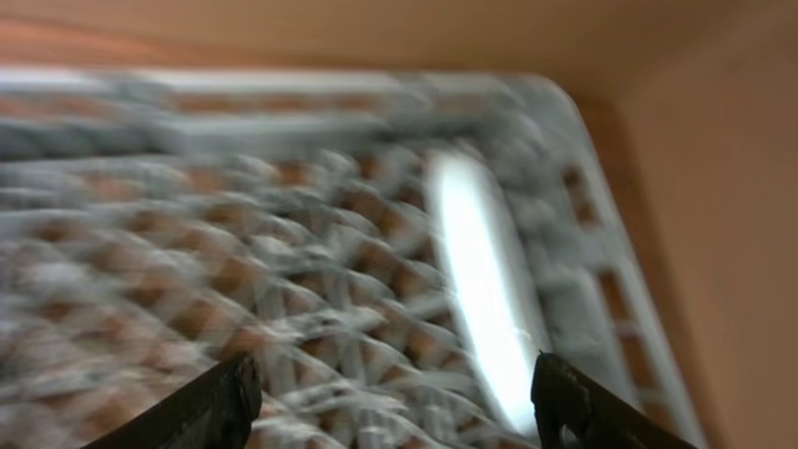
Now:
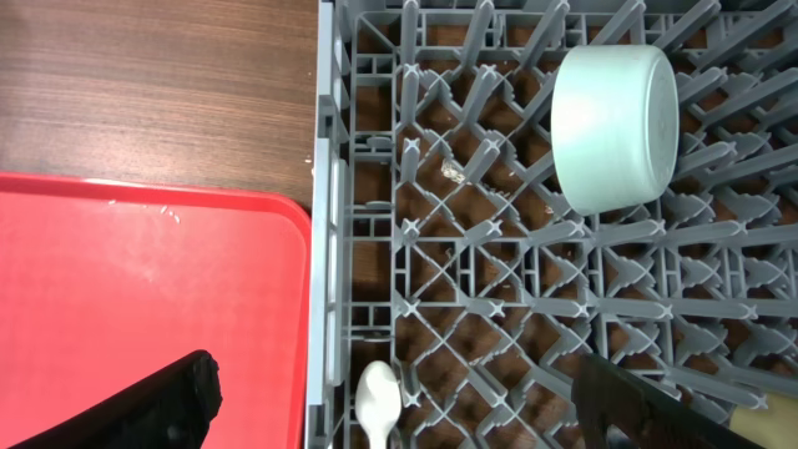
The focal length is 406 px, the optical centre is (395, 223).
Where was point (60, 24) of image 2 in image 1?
out of view
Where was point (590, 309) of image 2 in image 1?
out of view
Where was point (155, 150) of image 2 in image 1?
out of view
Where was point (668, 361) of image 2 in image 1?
out of view
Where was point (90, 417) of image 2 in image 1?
on the gripper
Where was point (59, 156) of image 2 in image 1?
out of view
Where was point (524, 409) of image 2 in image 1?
out of view
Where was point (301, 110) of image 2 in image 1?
out of view
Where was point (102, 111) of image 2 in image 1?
out of view
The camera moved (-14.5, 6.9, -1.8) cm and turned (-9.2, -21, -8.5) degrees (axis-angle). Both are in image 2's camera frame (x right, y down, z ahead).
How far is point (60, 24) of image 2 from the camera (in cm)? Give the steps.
In image 1: out of view, so can't triangulate
Depth ≈ 37.8 cm
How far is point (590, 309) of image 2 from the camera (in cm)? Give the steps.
In image 1: out of view, so can't triangulate
Depth ≈ 32.4 cm
